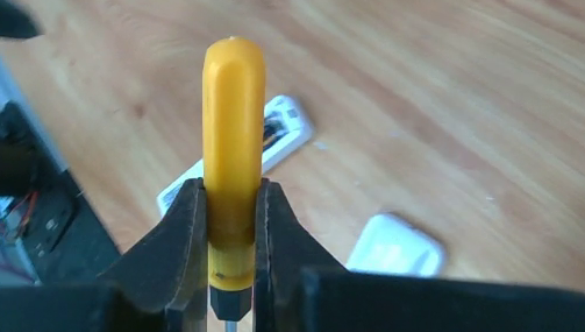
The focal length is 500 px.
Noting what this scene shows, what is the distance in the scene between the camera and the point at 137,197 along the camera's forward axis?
1.520 feet

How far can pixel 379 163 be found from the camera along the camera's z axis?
34.1cm

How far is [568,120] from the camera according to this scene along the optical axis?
28.7 cm

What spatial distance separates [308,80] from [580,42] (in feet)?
0.547

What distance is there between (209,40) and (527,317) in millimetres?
414

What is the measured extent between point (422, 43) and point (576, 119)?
0.096 meters

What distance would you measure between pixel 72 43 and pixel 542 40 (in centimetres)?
45.8

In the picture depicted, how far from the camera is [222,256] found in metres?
0.141

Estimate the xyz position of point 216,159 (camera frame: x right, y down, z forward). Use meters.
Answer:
(-0.019, -0.002, 0.125)

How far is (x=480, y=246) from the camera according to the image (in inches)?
12.15

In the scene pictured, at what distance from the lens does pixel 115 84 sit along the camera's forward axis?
0.487 m

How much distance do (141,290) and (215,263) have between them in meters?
0.077

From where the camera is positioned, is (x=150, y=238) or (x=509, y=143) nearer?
(x=150, y=238)

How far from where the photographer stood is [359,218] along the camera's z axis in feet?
1.140

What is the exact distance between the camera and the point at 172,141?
441 millimetres

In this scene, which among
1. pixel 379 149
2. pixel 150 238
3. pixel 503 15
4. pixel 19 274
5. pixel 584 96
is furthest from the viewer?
pixel 19 274

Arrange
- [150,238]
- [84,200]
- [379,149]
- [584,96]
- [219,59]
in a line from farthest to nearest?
[84,200], [379,149], [584,96], [219,59], [150,238]

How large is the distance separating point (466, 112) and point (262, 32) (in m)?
0.168

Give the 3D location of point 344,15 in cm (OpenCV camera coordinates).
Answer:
(3.6, -10.7, 35.7)

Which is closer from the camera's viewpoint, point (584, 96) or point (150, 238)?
point (150, 238)

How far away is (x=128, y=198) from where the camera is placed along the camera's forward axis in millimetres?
470

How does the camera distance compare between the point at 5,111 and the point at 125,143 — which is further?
the point at 5,111

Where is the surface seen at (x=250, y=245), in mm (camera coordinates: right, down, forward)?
(-12, 22, 139)
